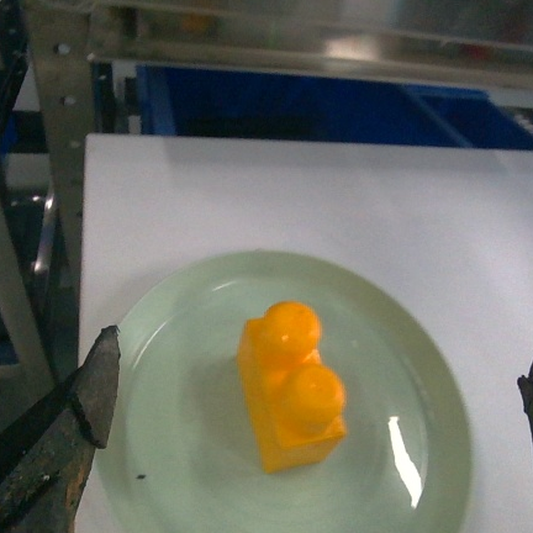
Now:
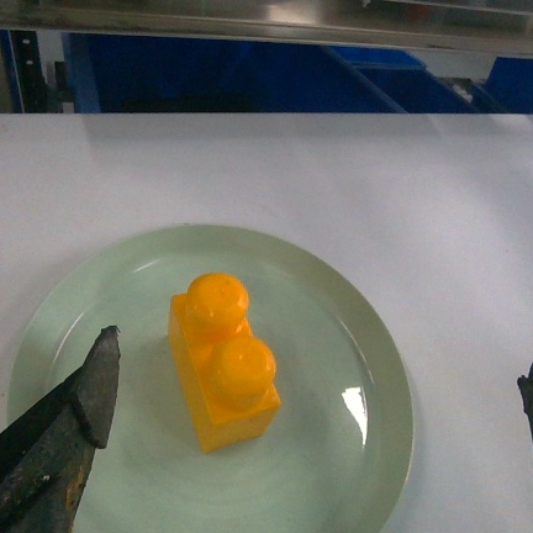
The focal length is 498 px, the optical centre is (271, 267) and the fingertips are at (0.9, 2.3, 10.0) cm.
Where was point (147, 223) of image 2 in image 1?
[221, 246]
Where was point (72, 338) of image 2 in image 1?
[148, 352]
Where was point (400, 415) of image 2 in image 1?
[458, 454]
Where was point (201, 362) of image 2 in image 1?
[271, 386]
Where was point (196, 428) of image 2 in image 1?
[261, 449]
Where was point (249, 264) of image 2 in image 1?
[318, 294]
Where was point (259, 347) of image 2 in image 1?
[331, 377]
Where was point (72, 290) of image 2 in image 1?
[151, 306]
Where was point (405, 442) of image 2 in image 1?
[462, 481]
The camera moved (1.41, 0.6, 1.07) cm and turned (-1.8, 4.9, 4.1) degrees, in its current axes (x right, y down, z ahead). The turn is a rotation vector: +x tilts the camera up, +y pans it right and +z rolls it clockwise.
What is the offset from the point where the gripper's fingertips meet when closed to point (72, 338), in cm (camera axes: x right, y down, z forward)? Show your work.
In image 1: (148, 352)
Lens distortion: small
With the camera's turn undone = (148, 352) rotated by (1.8, -4.9, -4.1) degrees = (109, 348)
Disparity in x = 109 − 72 = 37 px
Pixels from centre = 109 − 271 = -162 px
Depth = (focal length × move right − pixels from centre × move ahead) ÷ disparity = (498 × 1.41 − (-162) × 1.07) ÷ 37 = (702.18 − (-173.34)) ÷ 37 = 875.52 ÷ 37 = 23.7 cm
Right of the camera = (x − centre x) × depth ÷ focal length = (72 − 271) × 23.7 ÷ 498 = -9.5 cm
Down from the camera = (y − centre y) × depth ÷ focal length = (338 − 267) × 23.7 ÷ 498 = 3.4 cm
Offset = (right, down, depth) − fingertips = (-9.5, 3.4, 23.7) − (0.9, 2.3, 10.0) = (-10.4, 1.1, 13.7) cm
Between the fingers? no
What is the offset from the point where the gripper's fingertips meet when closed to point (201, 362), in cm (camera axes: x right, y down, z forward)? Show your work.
In image 1: (271, 386)
Lens distortion: small
With the camera's turn undone = (271, 386) rotated by (1.8, -4.9, -4.1) degrees = (236, 371)
Disparity in x = 236 − 201 = 35 px
Pixels from centre = 236 − 271 = -35 px
Depth = (focal length × move right − pixels from centre × move ahead) ÷ disparity = (498 × 1.41 − (-35) × 1.07) ÷ 35 = (702.18 − (-37.45)) ÷ 35 = 739.63 ÷ 35 = 21.1 cm
Right of the camera = (x − centre x) × depth ÷ focal length = (201 − 271) × 21.1 ÷ 498 = -3.0 cm
Down from the camera = (y − centre y) × depth ÷ focal length = (362 − 267) × 21.1 ÷ 498 = 4.0 cm
Offset = (right, down, depth) − fingertips = (-3.0, 4.0, 21.1) − (0.9, 2.3, 10.0) = (-3.9, 1.7, 11.1) cm
Between the fingers? no
